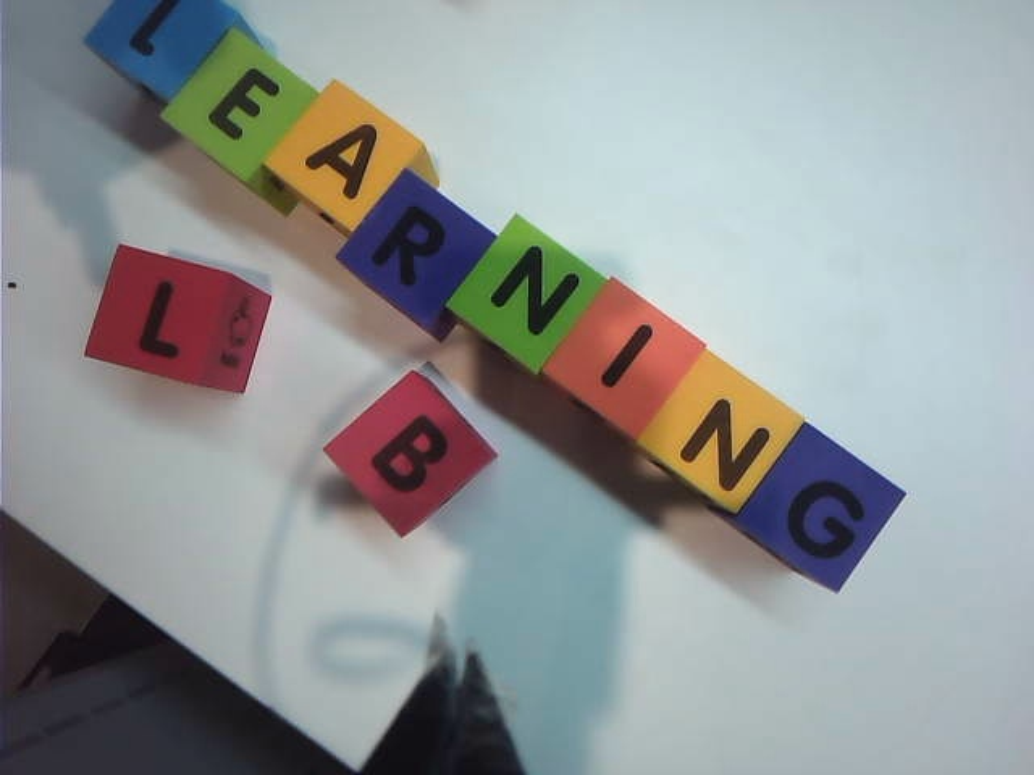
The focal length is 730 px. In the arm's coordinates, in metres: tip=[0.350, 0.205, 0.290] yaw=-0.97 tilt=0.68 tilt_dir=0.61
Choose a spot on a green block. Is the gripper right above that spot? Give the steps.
Green block: at (529, 289)
Going straight down, the gripper lands at: (516, 531)
Gap right in the image: about 0.005 m
Gap up in the image: about 0.105 m
Image right, in the arm's axes = (cos(yaw), sin(yaw)) = (cos(-0.97), sin(-0.97)) = (0.565, -0.825)
Image up, in the arm's axes = (-sin(yaw), cos(yaw)) = (0.825, 0.565)
Move = gap right * image right + gap up * image up = 0.005 * (0.565, -0.825) + 0.105 * (0.825, 0.565) = (0.089, 0.055) m
Goal = tip + move = (0.350, 0.205) + (0.089, 0.055) = (0.439, 0.260) m
Distance to move = sqrt(0.089^2 + 0.055^2) = 0.105 m
Lined up (within 0.02 m)? 0.105 >= 0.02, so no
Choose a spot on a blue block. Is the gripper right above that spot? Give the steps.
Blue block: at (417, 246)
Going straight down, the gripper lands at: (516, 531)
Gap right in the image: about -0.043 m
Gap up in the image: about 0.121 m
Image right, in the arm's axes = (cos(yaw), sin(yaw)) = (cos(-0.97), sin(-0.97)) = (0.565, -0.825)
Image up, in the arm's axes = (-sin(yaw), cos(yaw)) = (0.825, 0.565)
Move = gap right * image right + gap up * image up = -0.043 * (0.565, -0.825) + 0.121 * (0.825, 0.565) = (0.076, 0.104) m
Goal = tip + move = (0.350, 0.205) + (0.076, 0.104) = (0.426, 0.309) m
Distance to move = sqrt(0.076^2 + 0.104^2) = 0.129 m
Lined up (within 0.02 m)? 0.129 >= 0.02, so no
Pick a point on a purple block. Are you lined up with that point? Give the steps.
Purple block: at (819, 507)
Going straight down, the gripper lands at: (516, 531)
Gap right in the image: about 0.126 m
Gap up in the image: about 0.016 m
Image right, in the arm's axes = (cos(yaw), sin(yaw)) = (cos(-0.97), sin(-0.97)) = (0.565, -0.825)
Image up, in the arm's axes = (-sin(yaw), cos(yaw)) = (0.825, 0.565)
Move = gap right * image right + gap up * image up = 0.126 * (0.565, -0.825) + 0.016 * (0.825, 0.565) = (0.084, -0.095) m
Goal = tip + move = (0.350, 0.205) + (0.084, -0.095) = (0.434, 0.110) m
Distance to move = sqrt(0.084^2 + (-0.095)^2) = 0.127 m
Lined up (within 0.02 m)? 0.127 >= 0.02, so no
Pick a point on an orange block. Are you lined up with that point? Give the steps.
Orange block: at (622, 359)
Going straight down, the gripper lands at: (516, 531)
Gap right in the image: about 0.045 m
Gap up in the image: about 0.075 m
Image right, in the arm's axes = (cos(yaw), sin(yaw)) = (cos(-0.97), sin(-0.97)) = (0.565, -0.825)
Image up, in the arm's axes = (-sin(yaw), cos(yaw)) = (0.825, 0.565)
Move = gap right * image right + gap up * image up = 0.045 * (0.565, -0.825) + 0.075 * (0.825, 0.565) = (0.087, 0.005) m
Goal = tip + move = (0.350, 0.205) + (0.087, 0.005) = (0.437, 0.210) m
Distance to move = sqrt(0.087^2 + 0.005^2) = 0.087 m
Lined up (within 0.02 m)? 0.087 >= 0.02, so no
